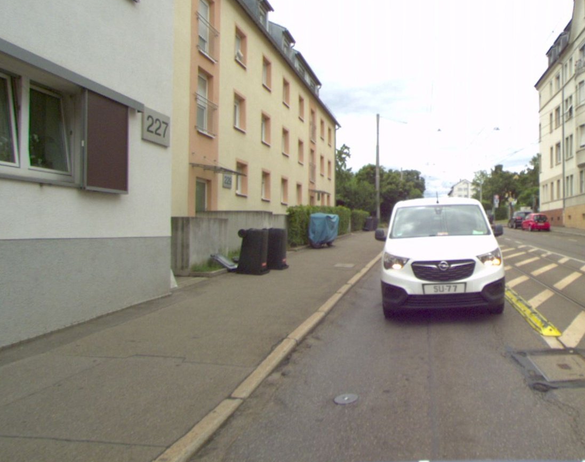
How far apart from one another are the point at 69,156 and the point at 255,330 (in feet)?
10.7

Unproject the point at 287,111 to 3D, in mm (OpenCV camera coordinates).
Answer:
(20, -6306, 26340)

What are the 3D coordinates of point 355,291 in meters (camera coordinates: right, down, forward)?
(1.43, 1.31, 10.59)

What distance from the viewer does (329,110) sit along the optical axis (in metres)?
34.8

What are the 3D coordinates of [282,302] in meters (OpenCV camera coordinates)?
(-0.07, 1.28, 9.10)

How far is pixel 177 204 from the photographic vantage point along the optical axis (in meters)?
15.7

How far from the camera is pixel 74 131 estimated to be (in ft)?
22.4

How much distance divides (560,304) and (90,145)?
7286mm

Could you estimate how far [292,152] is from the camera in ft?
89.7

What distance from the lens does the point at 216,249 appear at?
40.7 ft

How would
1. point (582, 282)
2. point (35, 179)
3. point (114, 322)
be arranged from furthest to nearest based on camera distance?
point (582, 282)
point (114, 322)
point (35, 179)

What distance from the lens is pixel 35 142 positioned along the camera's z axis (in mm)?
7233

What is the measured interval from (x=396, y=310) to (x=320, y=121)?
29.0 metres

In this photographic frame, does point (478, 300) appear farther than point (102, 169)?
No

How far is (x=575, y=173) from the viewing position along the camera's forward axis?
110ft

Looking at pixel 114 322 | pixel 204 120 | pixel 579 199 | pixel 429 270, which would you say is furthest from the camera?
pixel 579 199

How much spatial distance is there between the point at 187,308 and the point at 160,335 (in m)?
1.77

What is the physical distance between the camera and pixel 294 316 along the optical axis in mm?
8037

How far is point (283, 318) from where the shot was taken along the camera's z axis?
25.7 feet

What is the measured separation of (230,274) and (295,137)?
1739cm

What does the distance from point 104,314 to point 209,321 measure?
51.1 inches

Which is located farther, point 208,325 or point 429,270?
point 208,325

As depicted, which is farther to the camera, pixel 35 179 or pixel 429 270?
pixel 35 179
